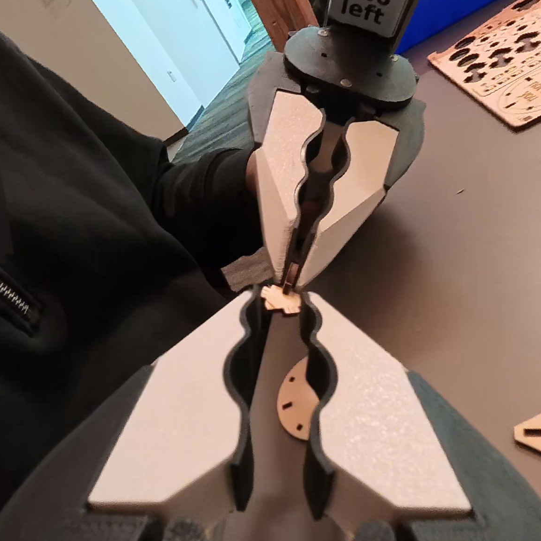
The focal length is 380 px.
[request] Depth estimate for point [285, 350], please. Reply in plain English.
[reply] Estimated at 23 centimetres.
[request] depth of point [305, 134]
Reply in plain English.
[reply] Depth: 19 centimetres.
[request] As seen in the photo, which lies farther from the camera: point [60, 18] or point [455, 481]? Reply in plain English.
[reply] Point [60, 18] is deeper.
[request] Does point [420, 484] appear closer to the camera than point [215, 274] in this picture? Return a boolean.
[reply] true
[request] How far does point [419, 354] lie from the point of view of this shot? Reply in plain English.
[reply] Maybe 17 centimetres.
